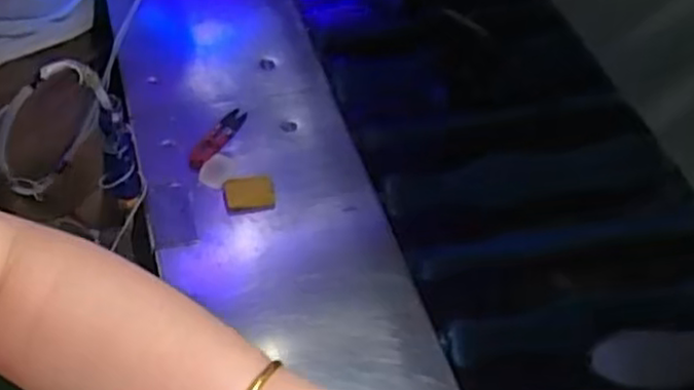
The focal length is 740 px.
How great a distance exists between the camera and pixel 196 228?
740mm

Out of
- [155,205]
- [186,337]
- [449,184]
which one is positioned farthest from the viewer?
[449,184]

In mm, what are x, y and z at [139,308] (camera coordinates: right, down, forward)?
(-88, 48, 302)

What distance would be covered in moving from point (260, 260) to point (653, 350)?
370 millimetres

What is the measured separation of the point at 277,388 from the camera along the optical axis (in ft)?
0.98

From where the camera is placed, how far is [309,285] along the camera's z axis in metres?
0.73

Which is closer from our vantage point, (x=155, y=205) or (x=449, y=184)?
(x=155, y=205)

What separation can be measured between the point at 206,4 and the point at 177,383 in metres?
0.79

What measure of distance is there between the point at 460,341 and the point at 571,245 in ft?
0.61

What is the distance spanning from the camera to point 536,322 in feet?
2.52

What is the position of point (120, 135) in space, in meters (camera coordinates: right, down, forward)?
(-0.208, -0.056, 0.662)

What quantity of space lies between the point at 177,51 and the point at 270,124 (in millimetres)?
196

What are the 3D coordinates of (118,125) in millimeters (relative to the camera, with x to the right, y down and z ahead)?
(-207, -65, 655)

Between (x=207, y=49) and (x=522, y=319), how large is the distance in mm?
511

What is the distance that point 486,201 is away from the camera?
34.70 inches

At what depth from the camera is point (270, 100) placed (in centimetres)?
88.0

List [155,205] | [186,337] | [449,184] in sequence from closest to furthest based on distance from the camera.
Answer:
[186,337] < [155,205] < [449,184]

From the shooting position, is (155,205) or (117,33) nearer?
(155,205)

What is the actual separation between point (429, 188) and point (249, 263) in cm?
24.7

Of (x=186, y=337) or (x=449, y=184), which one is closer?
(x=186, y=337)

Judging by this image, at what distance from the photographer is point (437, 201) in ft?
2.86

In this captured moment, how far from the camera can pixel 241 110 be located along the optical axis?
33.98 inches

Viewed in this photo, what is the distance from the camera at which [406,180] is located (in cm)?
88.6
